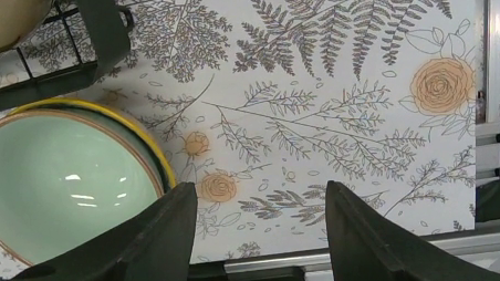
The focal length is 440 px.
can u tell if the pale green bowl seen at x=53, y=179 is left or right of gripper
Should be left.
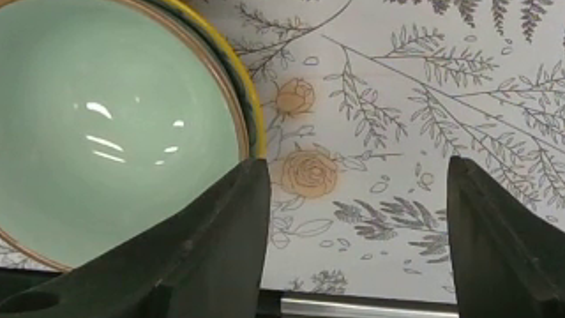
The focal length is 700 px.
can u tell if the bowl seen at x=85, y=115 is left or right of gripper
Should be left.
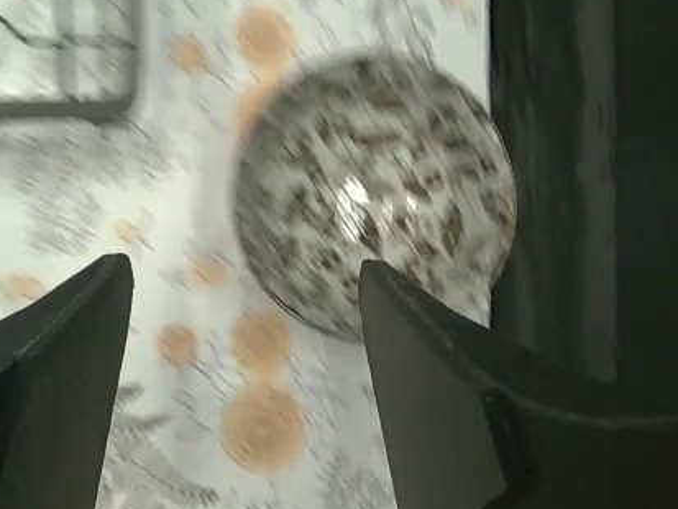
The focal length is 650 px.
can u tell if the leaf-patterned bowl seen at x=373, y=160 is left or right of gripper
Should be right.
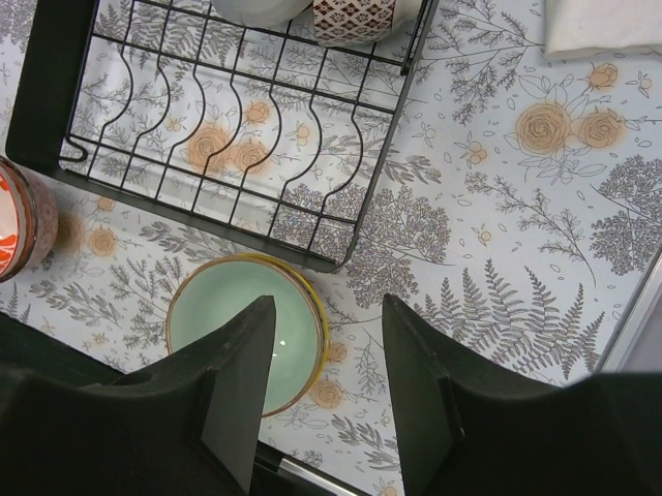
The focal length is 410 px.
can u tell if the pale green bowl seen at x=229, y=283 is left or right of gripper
Should be left.
